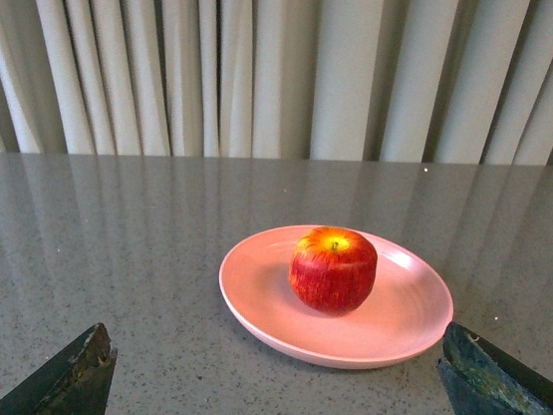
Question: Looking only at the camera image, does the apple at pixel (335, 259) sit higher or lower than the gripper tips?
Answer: higher

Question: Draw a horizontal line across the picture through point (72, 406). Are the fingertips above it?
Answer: yes

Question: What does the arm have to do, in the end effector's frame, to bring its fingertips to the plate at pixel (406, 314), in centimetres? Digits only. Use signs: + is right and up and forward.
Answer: (+13.6, -14.8, +18.2)

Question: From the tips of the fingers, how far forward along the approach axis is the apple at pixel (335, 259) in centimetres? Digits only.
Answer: 18.0

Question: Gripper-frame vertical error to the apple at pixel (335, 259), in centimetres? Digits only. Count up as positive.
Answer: -9.2

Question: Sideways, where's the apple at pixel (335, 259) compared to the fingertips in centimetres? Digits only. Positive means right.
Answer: +6.9

